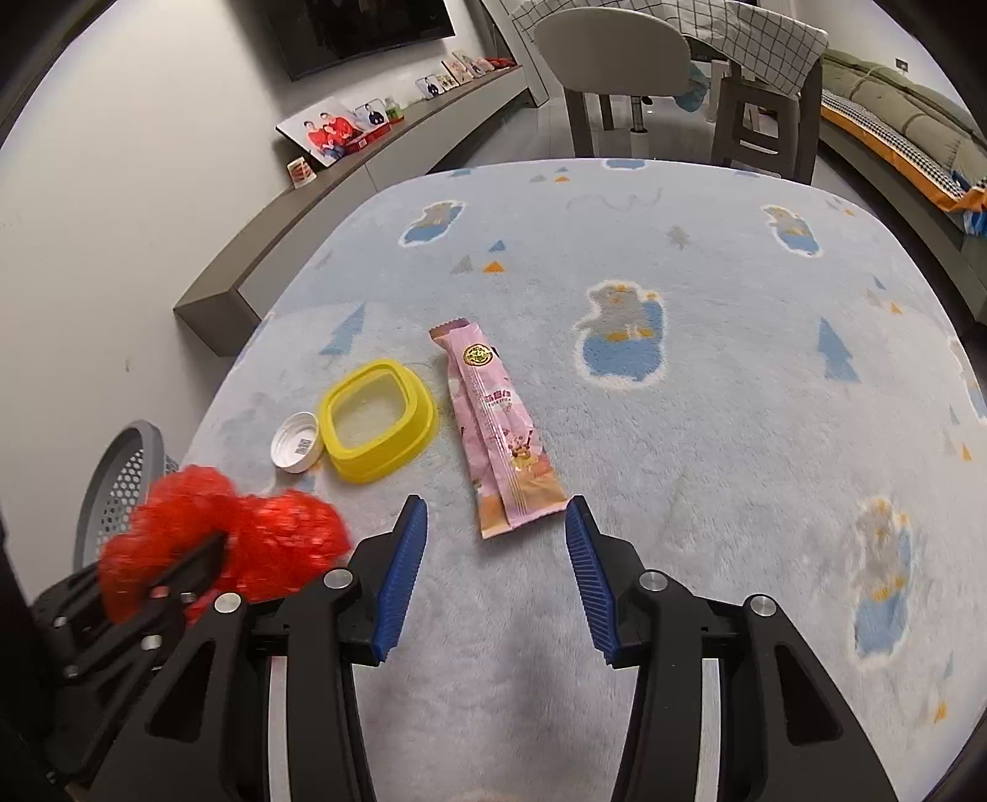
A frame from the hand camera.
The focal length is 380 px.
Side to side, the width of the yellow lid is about 6.5 cm.
